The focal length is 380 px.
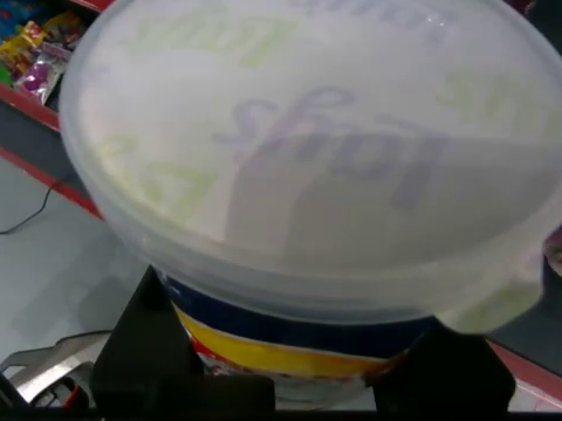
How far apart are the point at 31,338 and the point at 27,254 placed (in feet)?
0.885

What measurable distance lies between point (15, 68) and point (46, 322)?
738mm

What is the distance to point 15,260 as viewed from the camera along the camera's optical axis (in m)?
1.186

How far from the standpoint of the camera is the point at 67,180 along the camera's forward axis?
1193mm

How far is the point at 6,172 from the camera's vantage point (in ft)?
4.169

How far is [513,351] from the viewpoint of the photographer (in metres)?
0.670

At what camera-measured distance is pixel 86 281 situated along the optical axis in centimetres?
117.6

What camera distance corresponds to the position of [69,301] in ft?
3.787

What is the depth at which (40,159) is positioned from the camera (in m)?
1.216

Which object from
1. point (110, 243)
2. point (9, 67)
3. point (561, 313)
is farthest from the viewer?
point (110, 243)

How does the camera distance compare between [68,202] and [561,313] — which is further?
[68,202]

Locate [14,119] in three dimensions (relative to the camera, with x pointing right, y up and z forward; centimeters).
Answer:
(-92.7, 31.6, 126.8)

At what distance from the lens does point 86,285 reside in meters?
1.172

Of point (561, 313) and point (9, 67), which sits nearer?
point (561, 313)

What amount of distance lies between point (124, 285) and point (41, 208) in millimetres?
406

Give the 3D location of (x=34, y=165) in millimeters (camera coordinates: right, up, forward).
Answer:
(-816, 149, 1212)

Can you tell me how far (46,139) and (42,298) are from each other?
527mm
